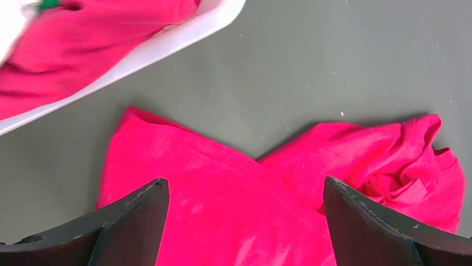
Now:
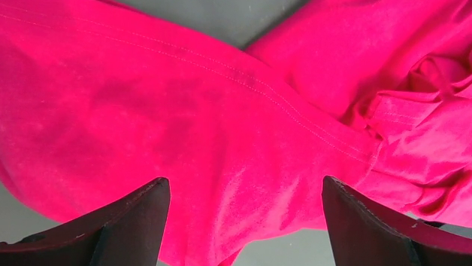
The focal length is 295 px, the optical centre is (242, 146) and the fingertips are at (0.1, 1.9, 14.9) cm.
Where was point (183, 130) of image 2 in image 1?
[216, 209]
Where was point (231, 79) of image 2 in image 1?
[249, 179]
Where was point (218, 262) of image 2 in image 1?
out of view
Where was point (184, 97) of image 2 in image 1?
[219, 188]
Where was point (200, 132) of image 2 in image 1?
[226, 211]
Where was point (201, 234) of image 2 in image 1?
out of view
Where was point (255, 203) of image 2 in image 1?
[259, 264]
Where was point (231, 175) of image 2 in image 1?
[244, 242]
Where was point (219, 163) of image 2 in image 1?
[237, 234]
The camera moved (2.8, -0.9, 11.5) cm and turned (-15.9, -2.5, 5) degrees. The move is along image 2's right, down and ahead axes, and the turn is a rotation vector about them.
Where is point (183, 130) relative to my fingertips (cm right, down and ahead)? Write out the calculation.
Match in image 1: (216, 209)
Lens distortion: small
With the camera's turn undone = (216, 209) rotated by (15.9, 2.5, -5) degrees = (231, 128)
Parallax in x = 231 − 183 = 48 px
Pixels from centre = 231 − 242 = -11 px
Depth = (focal length × move right − pixels from centre × move ahead) / parallax = (295 × 2.8 − (-11) × 11.5) / 48 = (826 − (-126.5)) / 48 = 952.5 / 48 = 19.8 cm
Right of the camera = (x − centre x) × depth / focal length = (183 − 242) × 19.8 / 295 = -4.0 cm
Down from the camera = (y − centre y) × depth / focal length = (130 − 146) × 19.8 / 295 = -1.1 cm
From the fingertips = (right, down, depth) − fingertips = (-4.0, -1.1, 19.8) − (0.1, 1.9, 14.9) = (-4.1, -3.0, 4.9) cm
Is that point where the fingertips would close? no
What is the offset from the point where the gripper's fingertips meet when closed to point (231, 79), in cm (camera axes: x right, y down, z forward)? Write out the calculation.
Match in image 1: (249, 179)
Lens distortion: small
With the camera's turn undone = (249, 179) rotated by (15.9, 2.5, -5) degrees = (261, 95)
Parallax in x = 261 − 231 = 30 px
Pixels from centre = 261 − 242 = 19 px
Depth = (focal length × move right − pixels from centre × move ahead) / parallax = (295 × 2.8 − 19 × 11.5) / 30 = (826 − 218.5) / 30 = 607.5 / 30 = 20.2 cm
Right of the camera = (x − centre x) × depth / focal length = (231 − 242) × 20.2 / 295 = -0.8 cm
Down from the camera = (y − centre y) × depth / focal length = (79 − 146) × 20.2 / 295 = -4.6 cm
From the fingertips = (right, down, depth) − fingertips = (-0.8, -4.6, 20.2) − (0.1, 1.9, 14.9) = (-0.9, -6.5, 5.3) cm
Is that point where the fingertips would close? no
